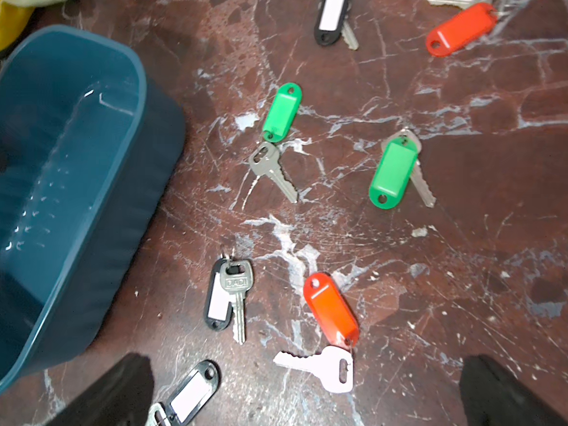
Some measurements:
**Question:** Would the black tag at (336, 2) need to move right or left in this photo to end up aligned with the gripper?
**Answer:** left

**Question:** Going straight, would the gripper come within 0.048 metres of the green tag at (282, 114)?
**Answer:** yes

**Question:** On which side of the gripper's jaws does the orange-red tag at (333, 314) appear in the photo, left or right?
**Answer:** right

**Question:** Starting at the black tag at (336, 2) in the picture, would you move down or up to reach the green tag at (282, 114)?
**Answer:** down

